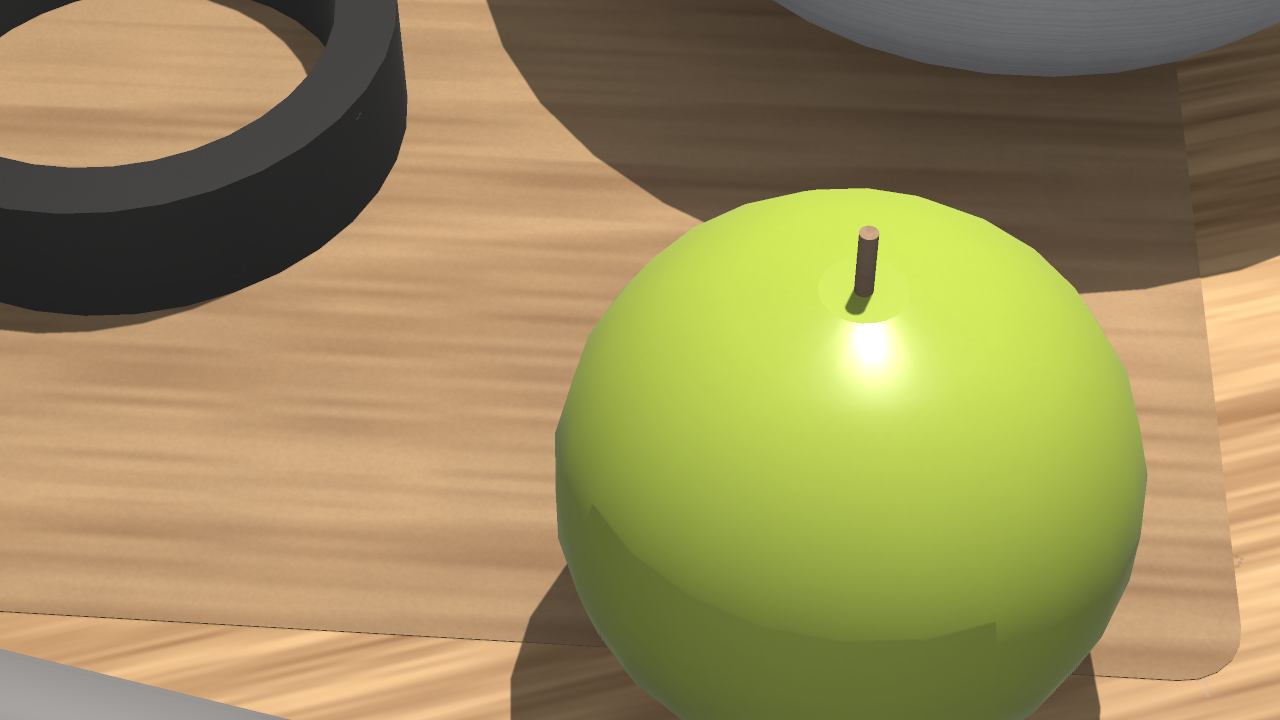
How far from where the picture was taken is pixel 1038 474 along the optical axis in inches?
11.51

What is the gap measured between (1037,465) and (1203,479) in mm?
90

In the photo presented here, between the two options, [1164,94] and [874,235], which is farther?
[1164,94]

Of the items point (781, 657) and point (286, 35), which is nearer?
point (781, 657)

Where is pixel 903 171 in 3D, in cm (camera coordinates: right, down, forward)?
(4.7, -3.4, 42.1)

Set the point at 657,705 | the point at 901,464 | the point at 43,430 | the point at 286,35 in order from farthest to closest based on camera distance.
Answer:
the point at 286,35 → the point at 43,430 → the point at 657,705 → the point at 901,464

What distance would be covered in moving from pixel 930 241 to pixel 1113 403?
3.1 centimetres

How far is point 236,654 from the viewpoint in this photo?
35.2 centimetres

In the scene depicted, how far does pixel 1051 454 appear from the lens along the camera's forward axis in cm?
29.4

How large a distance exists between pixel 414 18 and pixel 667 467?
0.589 feet

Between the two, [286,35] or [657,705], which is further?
[286,35]

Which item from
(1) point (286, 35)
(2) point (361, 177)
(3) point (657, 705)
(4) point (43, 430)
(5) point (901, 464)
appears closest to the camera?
(5) point (901, 464)

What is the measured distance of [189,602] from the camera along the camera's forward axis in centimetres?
35.8

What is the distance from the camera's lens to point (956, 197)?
1.366ft

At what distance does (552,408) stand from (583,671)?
0.052 metres

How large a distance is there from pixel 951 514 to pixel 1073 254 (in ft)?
0.426

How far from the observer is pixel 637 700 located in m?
0.346

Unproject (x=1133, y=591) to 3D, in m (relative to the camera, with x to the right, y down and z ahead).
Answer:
(0.075, 0.035, 0.359)

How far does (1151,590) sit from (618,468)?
10.1 cm

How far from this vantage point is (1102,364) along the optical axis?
12.09 inches

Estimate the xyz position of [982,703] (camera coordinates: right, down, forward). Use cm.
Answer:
(4.4, 4.4, 30.1)

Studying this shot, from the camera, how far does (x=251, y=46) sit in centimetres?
44.5

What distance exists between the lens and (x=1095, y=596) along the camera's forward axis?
0.304 meters
